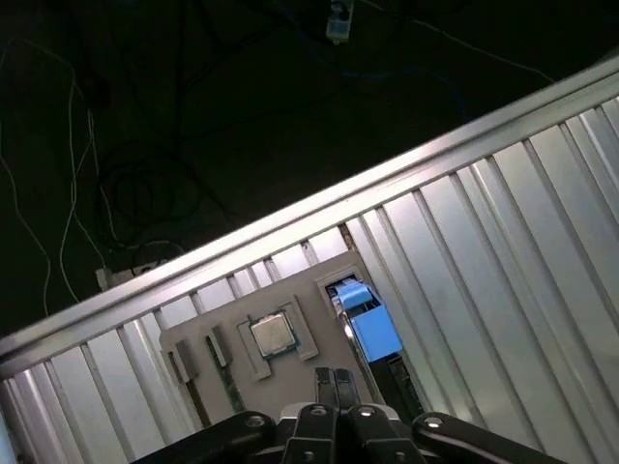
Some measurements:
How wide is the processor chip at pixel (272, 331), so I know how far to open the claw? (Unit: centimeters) around 3.4 cm
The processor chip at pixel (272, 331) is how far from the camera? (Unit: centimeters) around 34.9 cm
